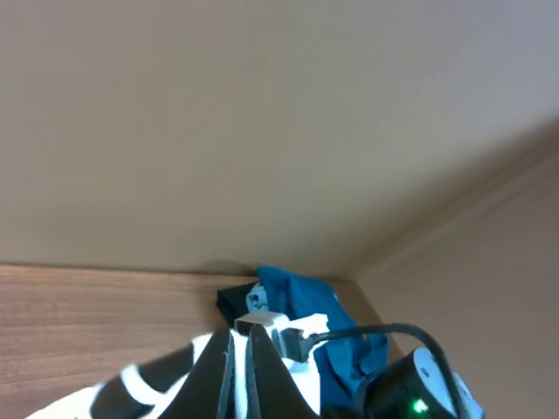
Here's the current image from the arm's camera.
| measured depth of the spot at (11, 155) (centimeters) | 36.5 |
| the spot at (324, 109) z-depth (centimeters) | 48.8 |
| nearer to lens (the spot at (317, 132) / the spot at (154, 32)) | spot at (154, 32) |
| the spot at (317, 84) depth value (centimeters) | 44.9 |
